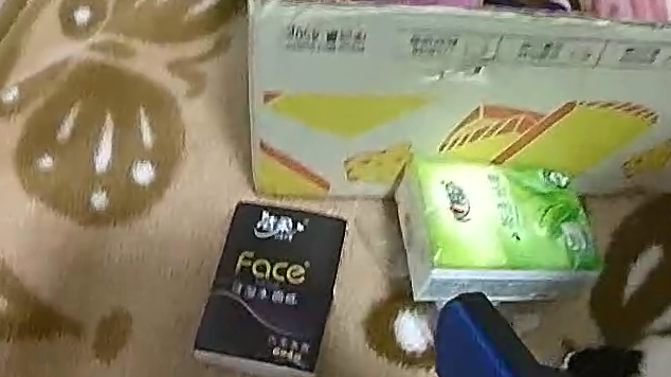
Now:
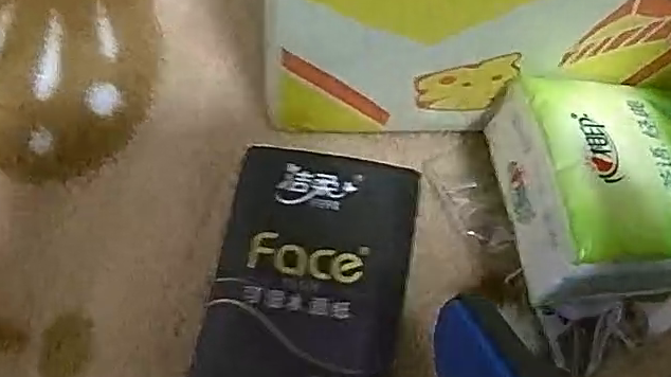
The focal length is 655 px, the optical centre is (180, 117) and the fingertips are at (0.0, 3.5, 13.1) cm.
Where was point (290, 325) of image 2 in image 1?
[259, 308]
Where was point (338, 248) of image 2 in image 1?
[290, 261]
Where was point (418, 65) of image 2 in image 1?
[345, 151]
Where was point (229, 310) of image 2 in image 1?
[221, 299]
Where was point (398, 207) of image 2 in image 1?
[331, 239]
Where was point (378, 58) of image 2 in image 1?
[319, 147]
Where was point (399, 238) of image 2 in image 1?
[331, 257]
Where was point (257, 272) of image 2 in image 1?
[240, 276]
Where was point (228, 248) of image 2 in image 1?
[223, 262]
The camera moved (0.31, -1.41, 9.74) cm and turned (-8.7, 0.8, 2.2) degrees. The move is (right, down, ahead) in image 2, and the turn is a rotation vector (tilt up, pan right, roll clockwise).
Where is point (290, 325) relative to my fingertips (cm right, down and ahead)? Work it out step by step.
In image 1: (259, 308)
Lens distortion: small
Without the rotation = (259, 308) rotated by (8.7, -0.8, -2.2) degrees = (253, 201)
Disparity in y = 201 - 325 = -124 px
Pixels from centre = 201 - 117 = 84 px
Depth = (focal length * move down - pixels from centre * move ahead) / disparity = (655 * (-1.41) - 84 * 9.74) / (-124) = (-923.55 - 818.16) / (-124) = -1741.71 / (-124) = 14.0 cm
Right of the camera ~ 2.5 cm
Down from the camera ~ 4.7 cm
From the fingertips = (right, down, depth) - fingertips = (2.5, 4.7, 14.0) - (0.0, 3.5, 13.1) = (2.5, 1.2, 0.9) cm
Between the fingers? maybe
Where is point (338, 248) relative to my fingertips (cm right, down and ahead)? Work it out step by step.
In image 1: (290, 261)
Lens distortion: small
Without the rotation = (290, 261) rotated by (8.7, -0.8, -2.2) degrees = (282, 155)
Disparity in y = 155 - 248 = -93 px
Pixels from centre = 155 - 117 = 38 px
Depth = (focal length * move down - pixels from centre * move ahead) / disparity = (655 * (-1.41) - 38 * 9.74) / (-93) = (-923.55 - 370.12) / (-93) = -1293.67 / (-93) = 13.9 cm
Right of the camera ~ 3.5 cm
Down from the camera ~ 2.9 cm
From the fingertips = (right, down, depth) - fingertips = (3.5, 2.9, 13.9) - (0.0, 3.5, 13.1) = (3.5, -0.6, 0.8) cm
Between the fingers? maybe
